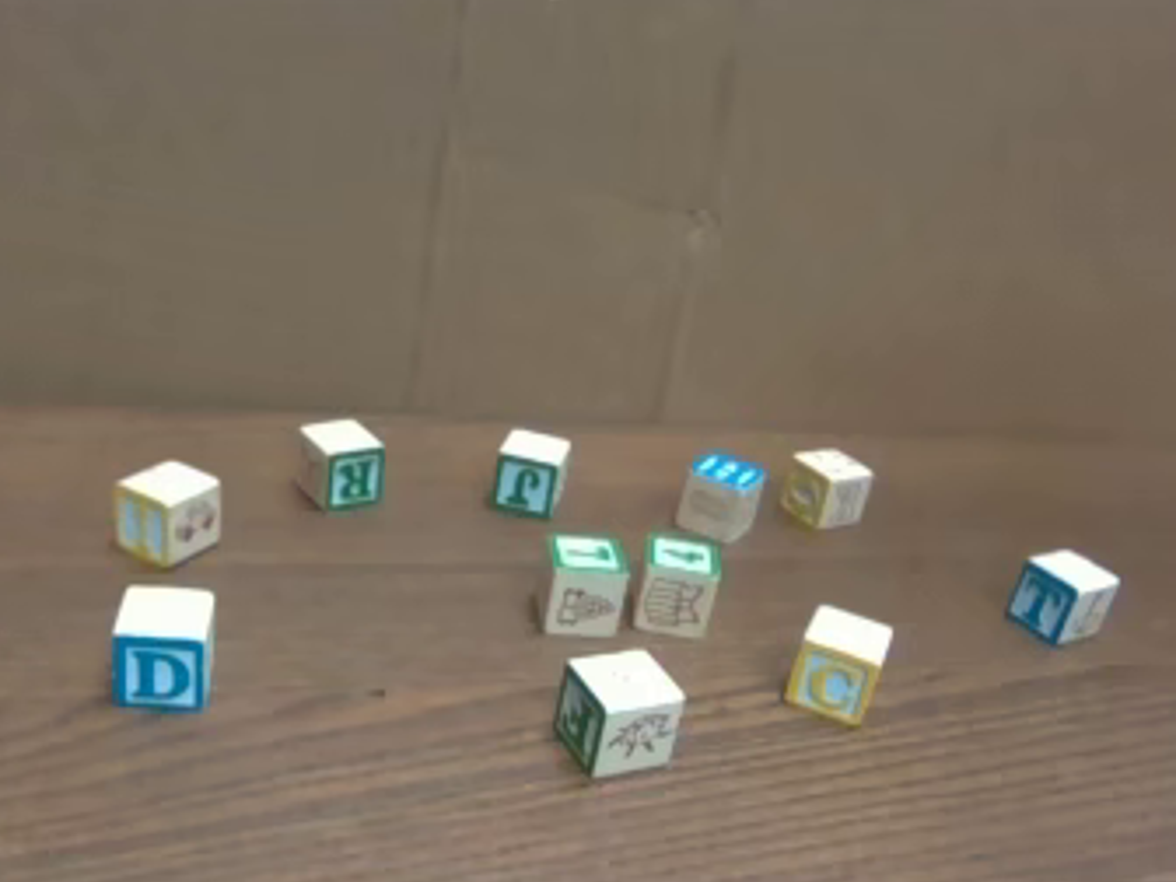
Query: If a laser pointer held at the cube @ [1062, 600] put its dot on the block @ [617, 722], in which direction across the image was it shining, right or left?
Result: Left
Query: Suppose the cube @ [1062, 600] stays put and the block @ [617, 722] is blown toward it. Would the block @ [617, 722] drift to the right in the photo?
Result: Yes
